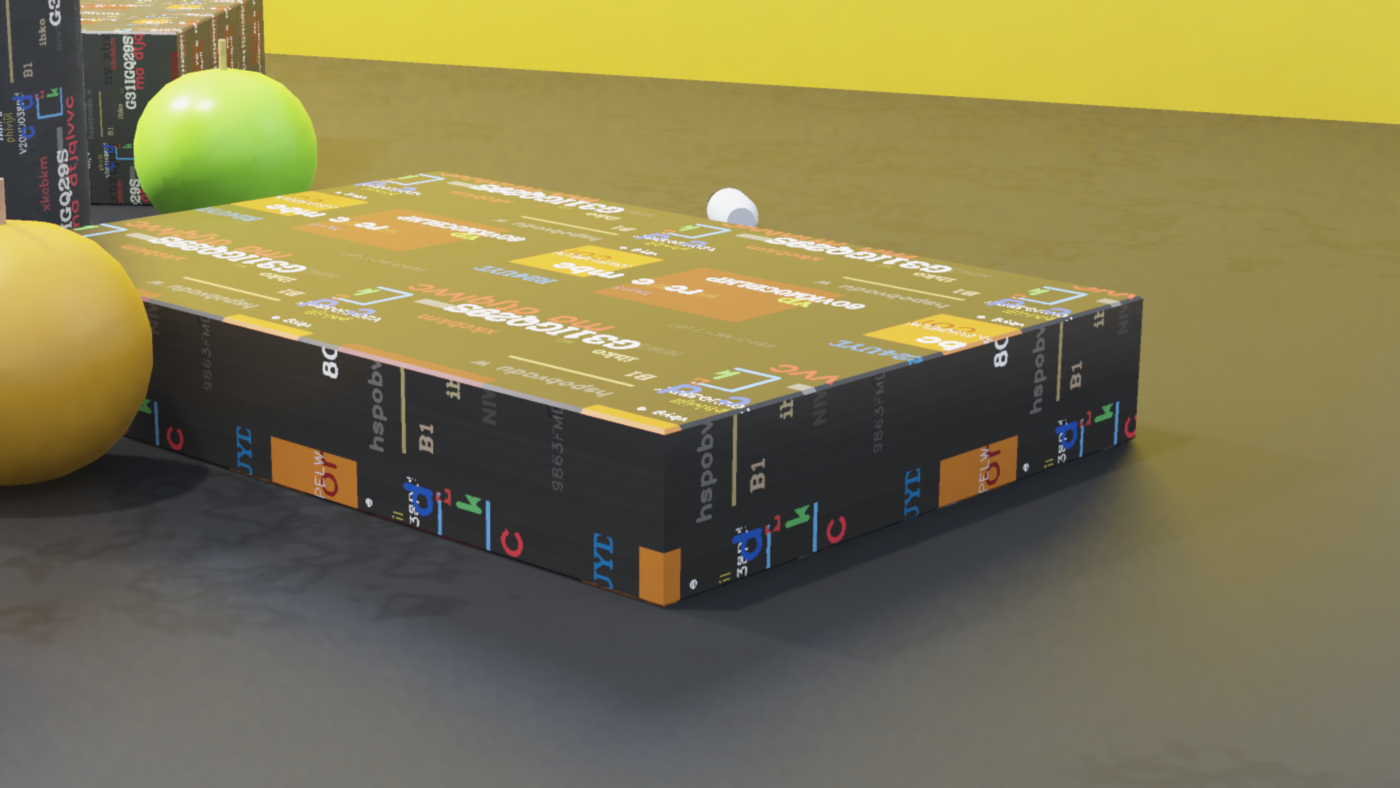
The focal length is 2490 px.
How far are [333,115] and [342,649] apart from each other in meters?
0.687

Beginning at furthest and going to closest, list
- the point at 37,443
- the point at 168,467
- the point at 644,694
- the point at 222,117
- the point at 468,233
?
the point at 222,117 → the point at 468,233 → the point at 168,467 → the point at 37,443 → the point at 644,694

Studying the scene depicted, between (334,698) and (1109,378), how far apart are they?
23.3 cm

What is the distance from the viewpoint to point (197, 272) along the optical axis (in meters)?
0.618

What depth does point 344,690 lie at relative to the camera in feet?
1.465

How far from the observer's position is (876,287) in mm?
609

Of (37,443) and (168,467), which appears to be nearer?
(37,443)

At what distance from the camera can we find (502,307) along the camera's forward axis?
1.914 feet

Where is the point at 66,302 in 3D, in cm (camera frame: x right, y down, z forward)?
(-13.8, -2.0, 54.2)

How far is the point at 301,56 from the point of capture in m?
1.329

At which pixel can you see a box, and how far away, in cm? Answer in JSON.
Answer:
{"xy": [609, 373], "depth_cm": 52.4}

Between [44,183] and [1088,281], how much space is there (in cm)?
32.4

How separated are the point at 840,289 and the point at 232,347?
147 millimetres

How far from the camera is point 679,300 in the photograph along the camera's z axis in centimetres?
59.3

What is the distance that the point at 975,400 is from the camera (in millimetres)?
558

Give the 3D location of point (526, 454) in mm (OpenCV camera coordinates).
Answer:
(-35, 12, 509)

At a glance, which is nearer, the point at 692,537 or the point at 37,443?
the point at 692,537

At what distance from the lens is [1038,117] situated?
1142 millimetres
